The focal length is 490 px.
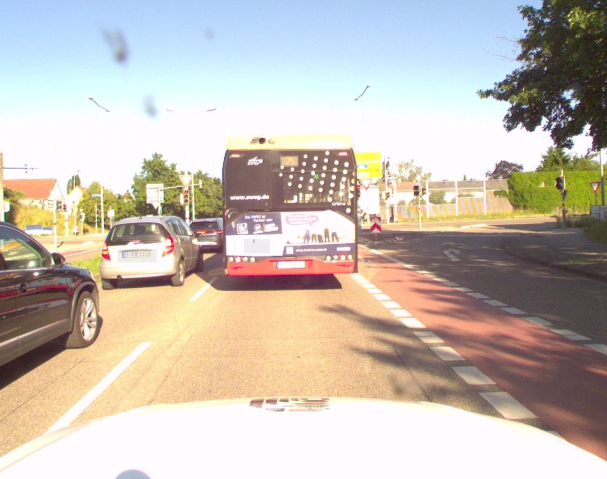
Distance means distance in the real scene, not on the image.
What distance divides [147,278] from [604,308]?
867cm

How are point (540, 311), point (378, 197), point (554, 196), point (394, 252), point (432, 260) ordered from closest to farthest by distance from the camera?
point (540, 311) < point (432, 260) < point (394, 252) < point (378, 197) < point (554, 196)

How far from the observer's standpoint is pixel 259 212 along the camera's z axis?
9163mm

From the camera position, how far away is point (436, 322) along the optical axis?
6.87 meters

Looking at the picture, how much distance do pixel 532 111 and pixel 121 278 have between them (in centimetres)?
1223

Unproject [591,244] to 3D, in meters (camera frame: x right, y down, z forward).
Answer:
(10.00, 0.13, 17.56)

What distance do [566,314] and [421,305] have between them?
2.05 metres

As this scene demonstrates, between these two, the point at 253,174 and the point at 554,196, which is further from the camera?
the point at 554,196

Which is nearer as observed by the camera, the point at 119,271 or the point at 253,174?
the point at 253,174

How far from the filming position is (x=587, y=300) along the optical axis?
27.9ft

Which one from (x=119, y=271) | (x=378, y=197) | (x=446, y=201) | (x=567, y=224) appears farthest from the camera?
(x=446, y=201)

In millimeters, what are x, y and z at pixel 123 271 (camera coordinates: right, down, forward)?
(-3847, 669, 10319)

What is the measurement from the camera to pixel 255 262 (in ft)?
30.2

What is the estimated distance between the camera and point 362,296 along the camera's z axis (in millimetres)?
9137

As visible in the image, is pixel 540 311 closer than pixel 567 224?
Yes

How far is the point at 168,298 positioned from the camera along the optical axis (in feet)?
30.0

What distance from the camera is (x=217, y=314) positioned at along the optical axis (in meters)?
7.59

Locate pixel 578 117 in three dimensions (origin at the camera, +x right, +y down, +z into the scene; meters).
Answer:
(8.58, -3.80, 15.53)

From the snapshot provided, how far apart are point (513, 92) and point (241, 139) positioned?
9.22 metres

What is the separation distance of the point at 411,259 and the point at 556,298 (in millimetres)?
7028

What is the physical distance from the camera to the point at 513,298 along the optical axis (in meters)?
8.77

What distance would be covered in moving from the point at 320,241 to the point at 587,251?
10.4 meters

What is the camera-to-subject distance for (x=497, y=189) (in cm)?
6612
